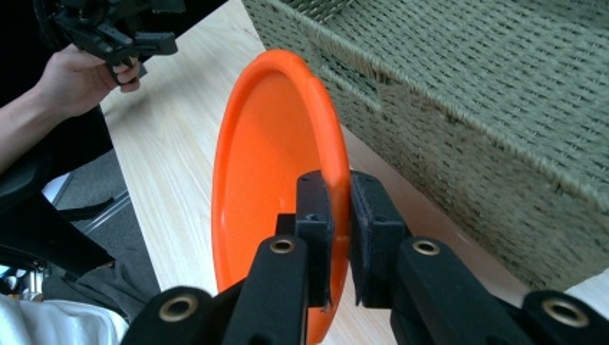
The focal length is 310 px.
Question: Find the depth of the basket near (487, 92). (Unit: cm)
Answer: 29.3

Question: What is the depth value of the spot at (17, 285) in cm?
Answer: 139.4

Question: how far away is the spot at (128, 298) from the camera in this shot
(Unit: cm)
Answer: 40.1

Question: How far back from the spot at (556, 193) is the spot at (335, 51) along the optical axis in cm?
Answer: 9.2

